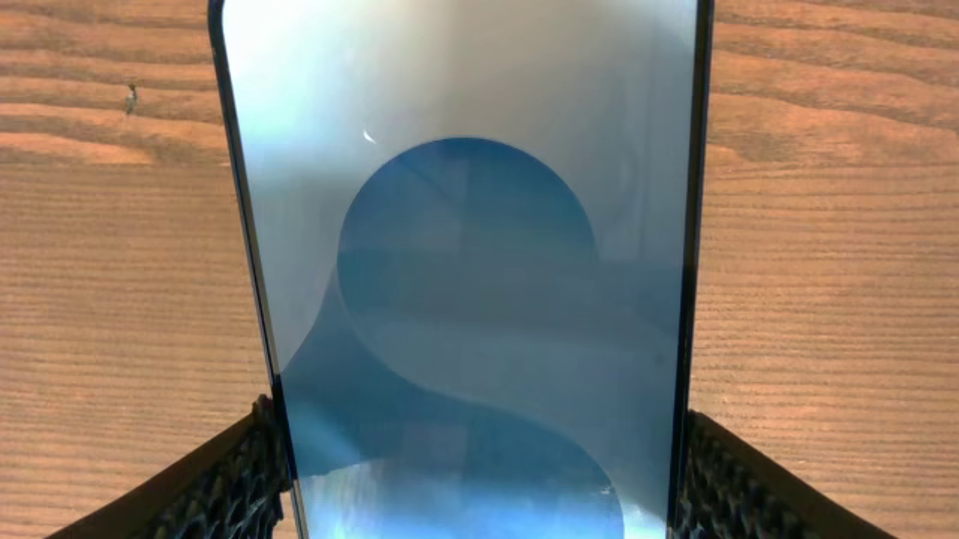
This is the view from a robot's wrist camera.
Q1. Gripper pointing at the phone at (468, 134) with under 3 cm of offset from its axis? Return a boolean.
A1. false

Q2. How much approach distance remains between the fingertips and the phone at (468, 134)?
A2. 0.2 in.

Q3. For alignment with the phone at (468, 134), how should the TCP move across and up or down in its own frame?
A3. Left 0.1 in, then up 2.3 in.

